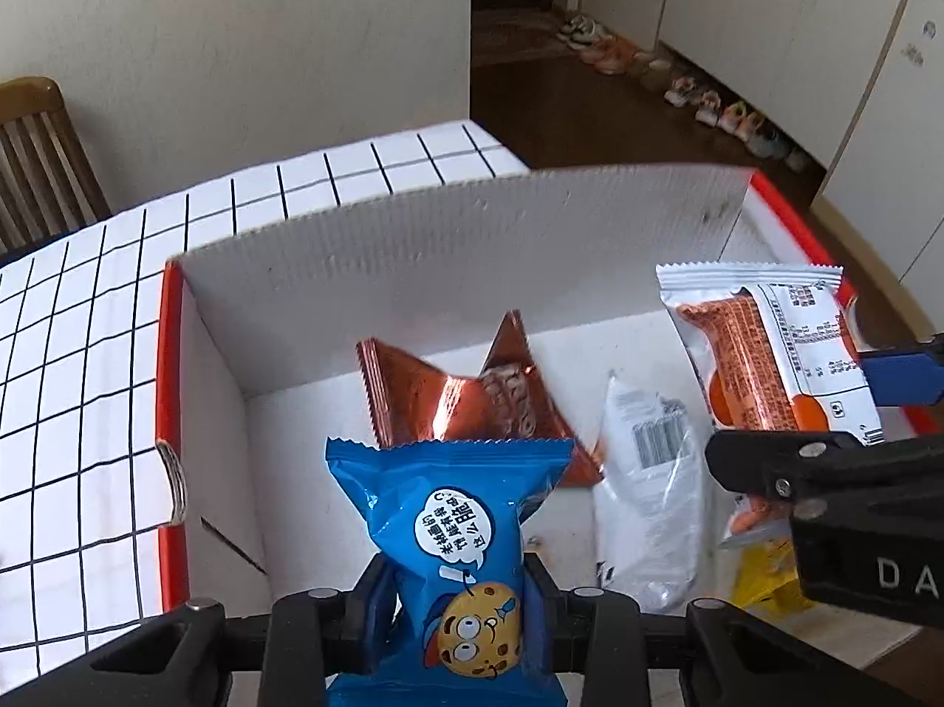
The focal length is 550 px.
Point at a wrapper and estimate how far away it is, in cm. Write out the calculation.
Location: (417, 401)
Edge pixels: (370, 408), (541, 375)
Size in the image = √((541 − 370)² + (408 − 375)²) = 174 px
Physical size ≈ 7.5 cm
Distance from the camera = focal length × physical size ÷ size in the image = 550 × 7.5 ÷ 174 = 23.7 cm
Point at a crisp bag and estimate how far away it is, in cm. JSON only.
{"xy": [766, 337], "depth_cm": 14.8}
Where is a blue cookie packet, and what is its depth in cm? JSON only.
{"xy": [442, 508], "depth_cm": 13.1}
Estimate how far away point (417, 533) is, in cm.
12.7
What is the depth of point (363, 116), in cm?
103.0
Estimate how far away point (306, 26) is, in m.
0.800
